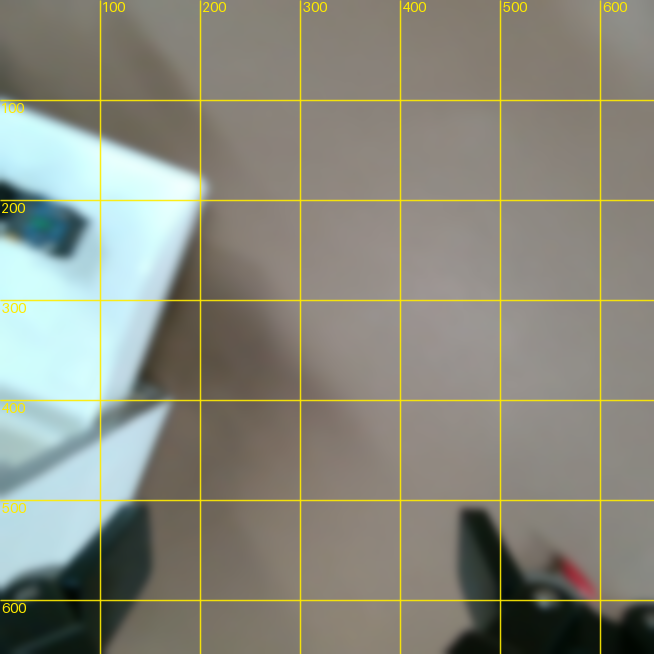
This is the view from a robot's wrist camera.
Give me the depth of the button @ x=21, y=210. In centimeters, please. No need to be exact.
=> 36
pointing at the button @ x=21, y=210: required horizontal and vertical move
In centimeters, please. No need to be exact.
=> left by 21, then up by 12
